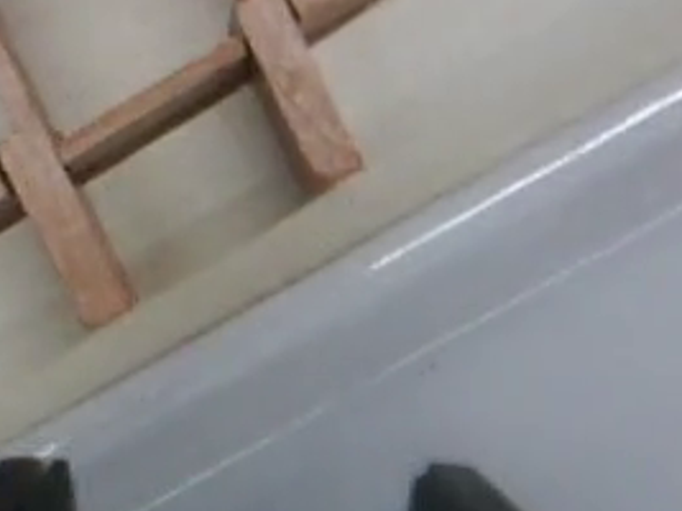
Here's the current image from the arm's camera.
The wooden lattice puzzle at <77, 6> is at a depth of 16.5 centimetres.
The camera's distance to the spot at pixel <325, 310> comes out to 16.6 centimetres.
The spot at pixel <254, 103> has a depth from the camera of 16.7 centimetres.
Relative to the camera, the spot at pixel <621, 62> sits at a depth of 17.1 centimetres.
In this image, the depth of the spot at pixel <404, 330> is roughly 16.7 centimetres.
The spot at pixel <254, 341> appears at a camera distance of 16.5 centimetres.
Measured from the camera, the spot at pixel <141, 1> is 16.6 centimetres away.
